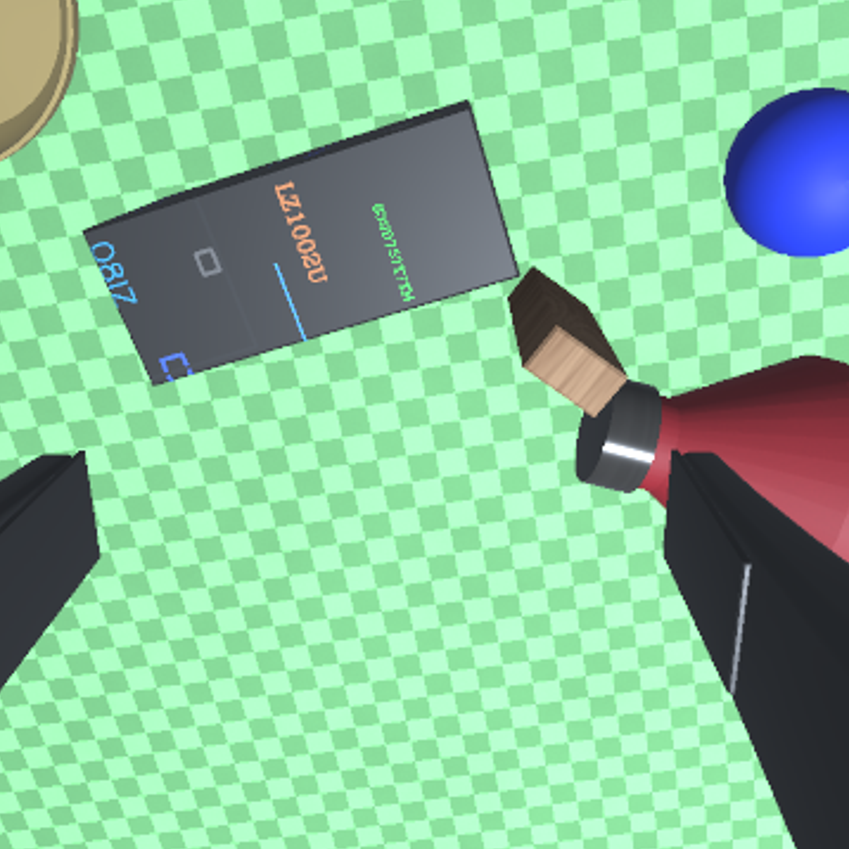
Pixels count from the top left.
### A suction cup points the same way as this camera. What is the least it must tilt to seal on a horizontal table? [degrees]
24 degrees

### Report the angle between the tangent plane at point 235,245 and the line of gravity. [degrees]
90 degrees

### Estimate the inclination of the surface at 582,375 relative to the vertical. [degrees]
90 degrees

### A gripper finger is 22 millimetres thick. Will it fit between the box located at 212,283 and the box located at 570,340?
no

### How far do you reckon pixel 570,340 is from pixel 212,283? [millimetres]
81 millimetres

